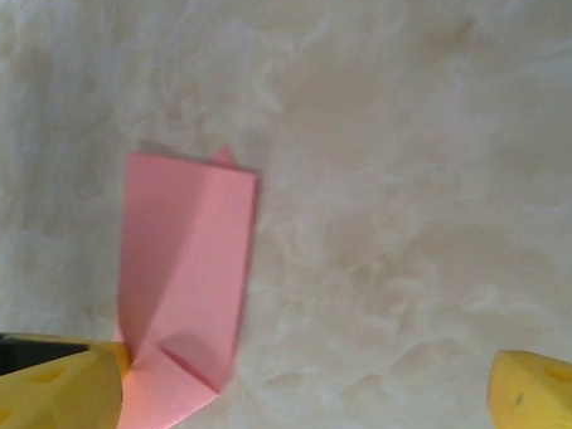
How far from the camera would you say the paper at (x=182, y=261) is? ~25.8 centimeters
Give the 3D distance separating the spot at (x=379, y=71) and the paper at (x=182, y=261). ~14.0 centimeters
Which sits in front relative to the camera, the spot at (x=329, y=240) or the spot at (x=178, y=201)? the spot at (x=329, y=240)
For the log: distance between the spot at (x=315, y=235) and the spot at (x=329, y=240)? ~0.7 centimeters
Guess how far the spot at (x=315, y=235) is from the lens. ~20.2 centimeters
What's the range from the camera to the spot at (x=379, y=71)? ~18.1 centimeters
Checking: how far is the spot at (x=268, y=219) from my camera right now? ~21.9 centimeters
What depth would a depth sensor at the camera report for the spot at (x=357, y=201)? ~18.8 centimeters
